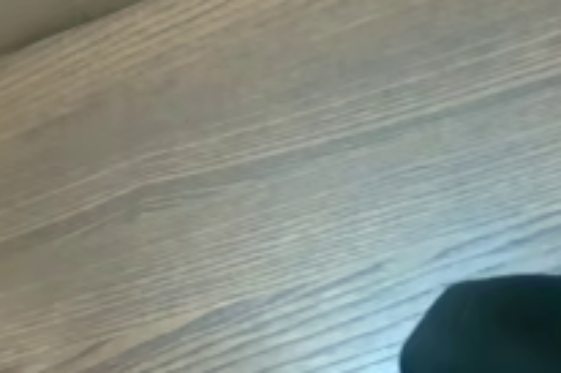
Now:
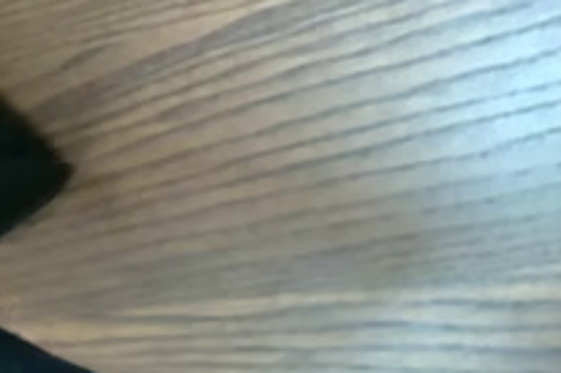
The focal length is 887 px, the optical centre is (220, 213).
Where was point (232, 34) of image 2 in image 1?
[198, 325]
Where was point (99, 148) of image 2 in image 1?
out of view
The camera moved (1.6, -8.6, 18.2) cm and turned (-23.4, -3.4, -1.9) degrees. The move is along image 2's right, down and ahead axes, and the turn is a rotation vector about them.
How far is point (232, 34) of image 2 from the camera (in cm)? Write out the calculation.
In image 1: (198, 325)
Lens distortion: small
Without the rotation = (198, 325) rotated by (23.4, 3.4, 1.9) degrees = (254, -45)
Disparity in y = -45 - 34 = -79 px
Pixels from centre = -45 - 213 = -258 px
Depth = (focal length * move down - pixels from centre * move ahead) / disparity = (887 * (-8.6) - (-258) * 18.2) / (-79) = (-7628.2 - (-4695.6)) / (-79) = -2932.6 / (-79) = 37.1 cm
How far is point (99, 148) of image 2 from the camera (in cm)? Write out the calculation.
In image 1: out of view, so can't triangulate
Estimated depth ~ 40.5 cm
